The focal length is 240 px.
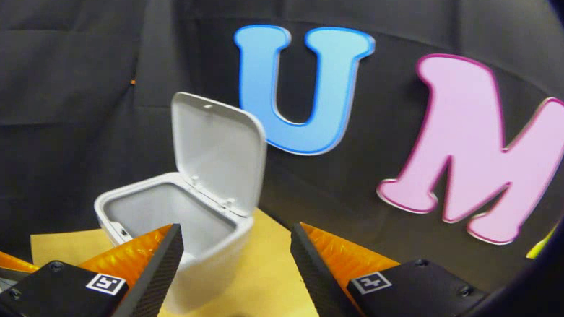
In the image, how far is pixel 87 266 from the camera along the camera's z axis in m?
0.072

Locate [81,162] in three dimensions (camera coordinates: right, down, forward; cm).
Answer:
(-86.5, 5.4, 74.3)

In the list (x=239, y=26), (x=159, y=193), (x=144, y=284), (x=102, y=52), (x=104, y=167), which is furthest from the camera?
(x=104, y=167)

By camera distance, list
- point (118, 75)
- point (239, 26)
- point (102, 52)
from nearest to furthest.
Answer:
point (239, 26), point (102, 52), point (118, 75)

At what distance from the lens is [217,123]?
33.2 cm

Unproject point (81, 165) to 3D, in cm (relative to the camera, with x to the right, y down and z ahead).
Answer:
(-87.1, 7.3, 74.9)

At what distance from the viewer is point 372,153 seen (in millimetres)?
410

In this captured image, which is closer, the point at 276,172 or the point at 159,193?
the point at 159,193

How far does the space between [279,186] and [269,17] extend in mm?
472

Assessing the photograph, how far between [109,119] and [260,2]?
2.590 ft

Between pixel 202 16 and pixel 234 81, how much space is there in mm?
283

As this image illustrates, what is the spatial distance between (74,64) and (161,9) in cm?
42.9

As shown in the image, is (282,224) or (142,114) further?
(142,114)

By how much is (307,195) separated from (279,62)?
1.161ft

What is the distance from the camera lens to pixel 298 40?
405mm

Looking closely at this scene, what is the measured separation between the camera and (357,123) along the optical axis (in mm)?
408

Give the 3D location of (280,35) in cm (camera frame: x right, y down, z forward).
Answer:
(0.6, -28.5, 42.1)

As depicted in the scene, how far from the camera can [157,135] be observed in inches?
34.23

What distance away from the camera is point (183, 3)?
0.591 metres

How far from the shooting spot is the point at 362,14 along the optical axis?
30.9 centimetres

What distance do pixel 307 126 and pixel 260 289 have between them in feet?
1.631

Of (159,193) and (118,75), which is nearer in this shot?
(159,193)

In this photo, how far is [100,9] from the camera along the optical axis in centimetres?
49.5
